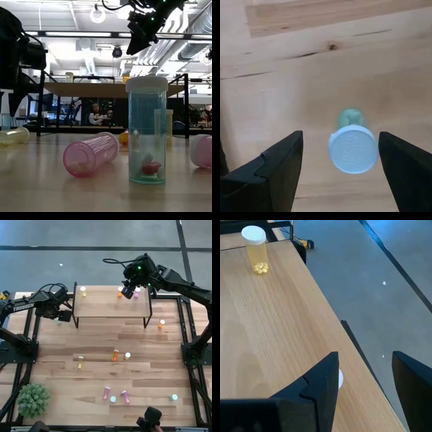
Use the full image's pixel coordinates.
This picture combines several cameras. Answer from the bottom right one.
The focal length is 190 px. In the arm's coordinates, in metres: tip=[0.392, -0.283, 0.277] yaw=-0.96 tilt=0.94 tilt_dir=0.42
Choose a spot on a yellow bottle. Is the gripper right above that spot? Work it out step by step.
Yellow bottle: at (254, 249)
Going straight down, the gripper lands at: (330, 401)
Error right in the picture ≈ -0.114 m
Error up in the picture ≈ 0.168 m
Picture right, in the arm's axes = (cos(yaw), sin(yaw)) = (cos(-0.96), sin(-0.96)) = (0.574, -0.819)
Picture up, in the arm's axes = (-sin(yaw), cos(yaw)) = (0.819, 0.574)
Move = error right * picture right + error up * picture up = -0.114 * (0.574, -0.819) + 0.168 * (0.819, 0.574) = (0.072, 0.190) m
Target = tip + move = (0.392, -0.283) + (0.072, 0.190) = (0.464, -0.093) m
Distance to move = sqrt(0.072^2 + 0.190^2) = 0.203 m
Lined up (within 0.02 m)? 0.203 >= 0.02, so no
